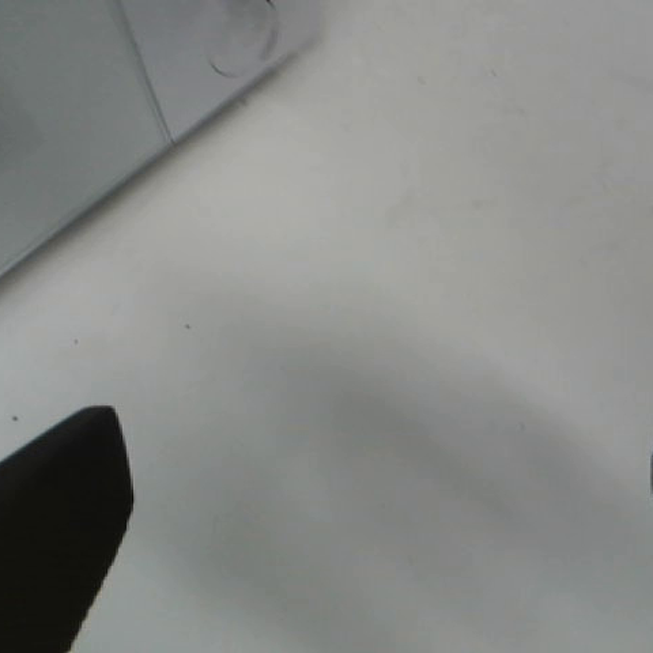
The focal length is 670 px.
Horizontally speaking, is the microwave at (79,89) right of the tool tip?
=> nope
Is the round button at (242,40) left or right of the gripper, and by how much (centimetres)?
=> left by 6.2
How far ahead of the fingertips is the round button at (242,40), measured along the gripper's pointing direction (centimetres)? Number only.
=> 21.1
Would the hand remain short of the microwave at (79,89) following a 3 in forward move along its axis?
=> yep
